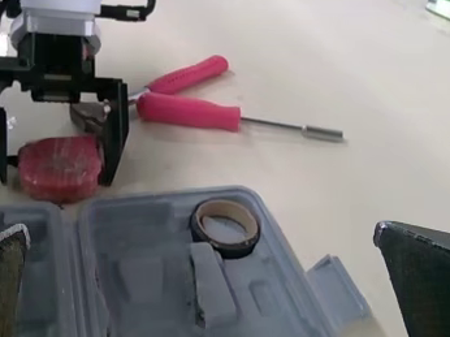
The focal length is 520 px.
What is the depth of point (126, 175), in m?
0.377
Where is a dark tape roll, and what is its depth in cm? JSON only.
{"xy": [221, 208], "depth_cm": 33.4}
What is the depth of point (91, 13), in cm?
31.8
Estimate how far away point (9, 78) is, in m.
0.338
